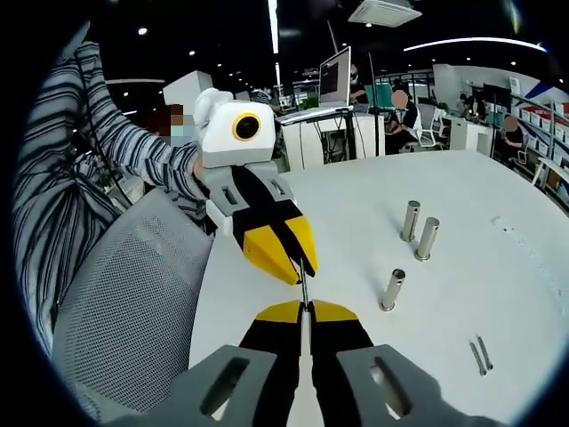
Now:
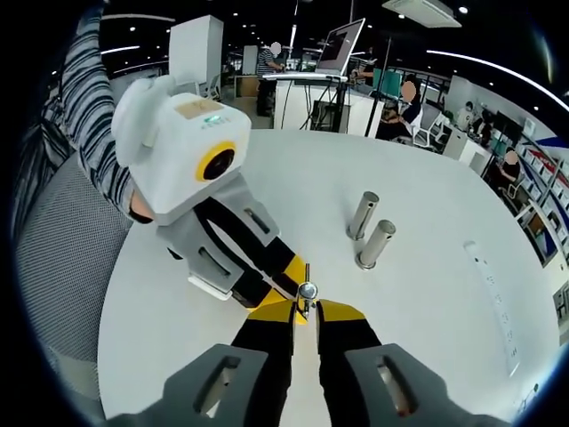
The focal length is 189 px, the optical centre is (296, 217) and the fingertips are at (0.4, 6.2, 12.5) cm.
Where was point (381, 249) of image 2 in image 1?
[433, 239]
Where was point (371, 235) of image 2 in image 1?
[423, 232]
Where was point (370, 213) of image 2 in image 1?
[416, 218]
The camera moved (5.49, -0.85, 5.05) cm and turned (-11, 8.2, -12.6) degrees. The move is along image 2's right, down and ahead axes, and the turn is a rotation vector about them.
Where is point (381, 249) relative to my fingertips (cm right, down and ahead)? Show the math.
Match in image 1: (433, 239)
Lens distortion: too large to triangulate
Estimated depth ≈ 18.1 cm
Right of the camera ≈ 8.9 cm
Down from the camera ≈ 3.3 cm
From the fingertips = (right, down, depth) - fingertips = (8.9, 3.3, 18.1) - (0.4, 6.2, 12.5) = (8.5, -2.9, 5.6) cm
Between the fingers? no
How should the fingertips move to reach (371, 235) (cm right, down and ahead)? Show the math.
Match in image 1: (423, 232)
Lens distortion: too large to triangulate
Estimated depth ≈ 18.3 cm
Right of the camera ≈ 7.8 cm
Down from the camera ≈ 1.8 cm
From the fingertips = (right, down, depth) - fingertips = (7.8, 1.8, 18.3) - (0.4, 6.2, 12.5) = (7.4, -4.4, 5.8) cm
Between the fingers? no
